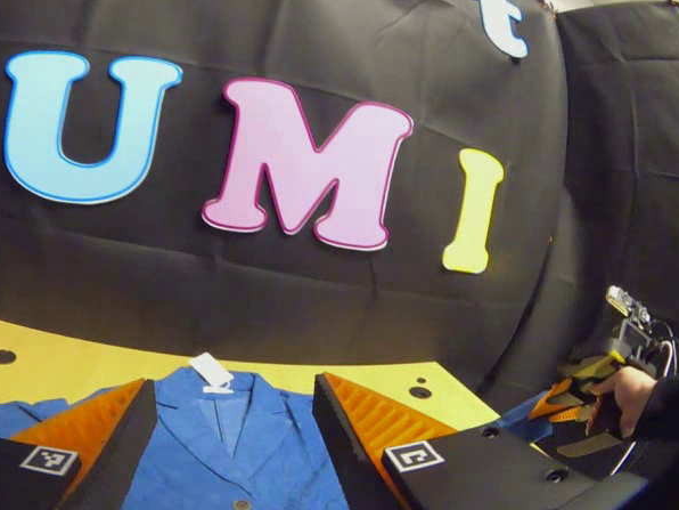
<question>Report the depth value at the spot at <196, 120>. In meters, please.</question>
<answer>0.540 meters</answer>
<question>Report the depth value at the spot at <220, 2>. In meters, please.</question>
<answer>0.487 meters</answer>
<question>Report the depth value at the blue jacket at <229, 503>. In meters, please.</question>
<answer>0.340 meters</answer>
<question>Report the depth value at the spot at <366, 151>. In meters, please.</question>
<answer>0.655 meters</answer>
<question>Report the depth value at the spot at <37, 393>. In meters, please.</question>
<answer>0.393 meters</answer>
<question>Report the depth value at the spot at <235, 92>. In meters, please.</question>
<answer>0.547 meters</answer>
